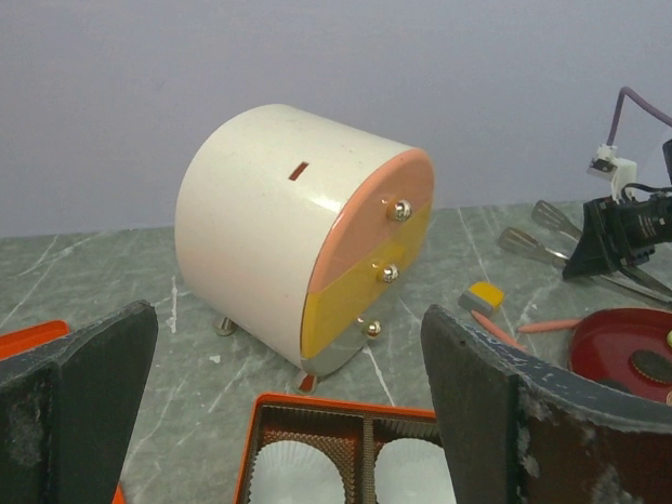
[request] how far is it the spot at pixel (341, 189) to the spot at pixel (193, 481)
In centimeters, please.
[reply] 29.2 cm
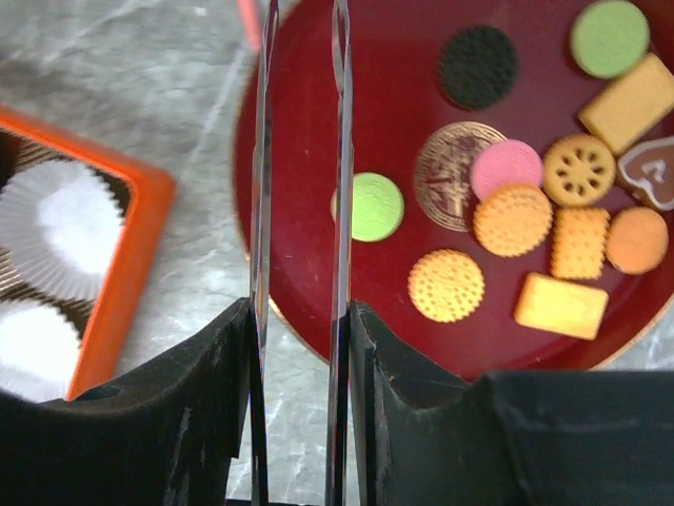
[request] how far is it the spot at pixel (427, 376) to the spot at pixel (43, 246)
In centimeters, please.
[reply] 30.0 cm
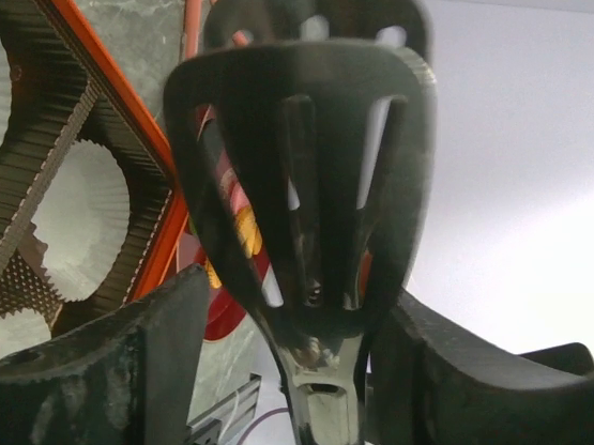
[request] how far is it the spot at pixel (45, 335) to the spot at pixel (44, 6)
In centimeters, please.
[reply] 16.6 cm
